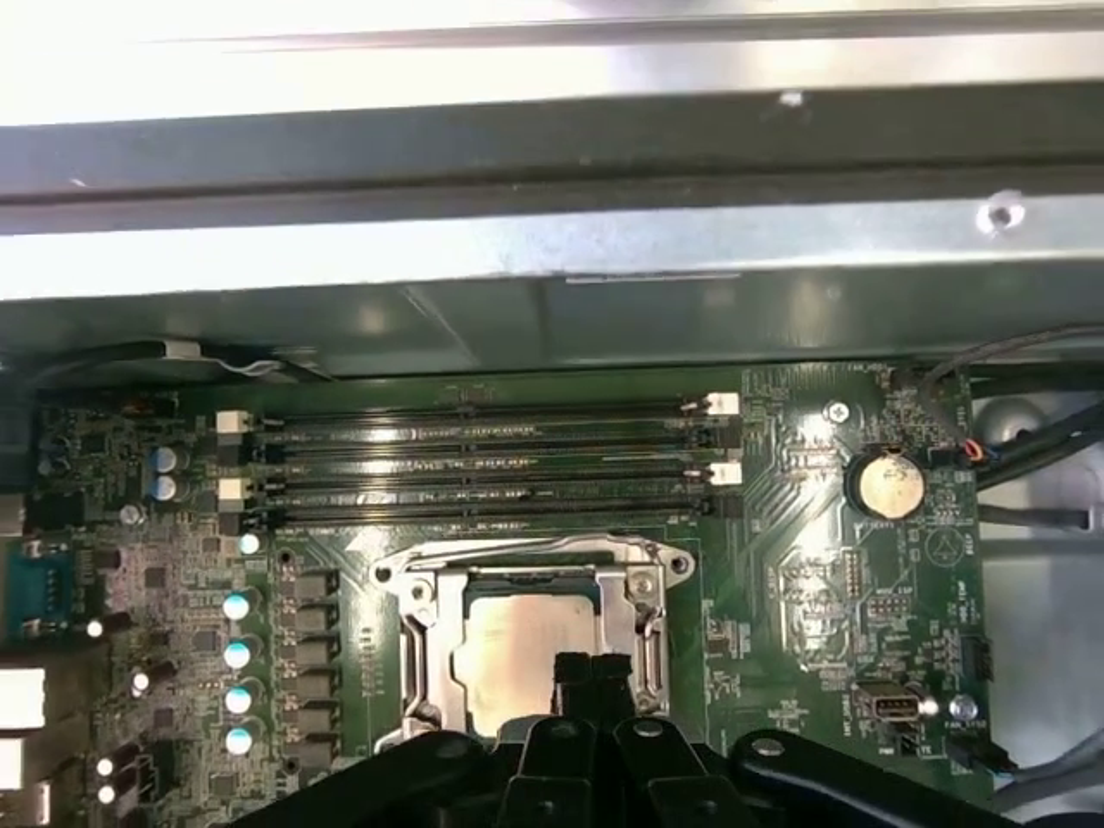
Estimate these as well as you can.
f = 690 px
Within the frame, could more equal-width items be lined up side by side to the right of the coin battery at pixel (887, 485) than to its left?
Answer:
No.
Where should a robot be, left or right of the coin battery at pixel (887, 485), to push it away from the side edge of the picture it's nearest?
Answer:
Right.
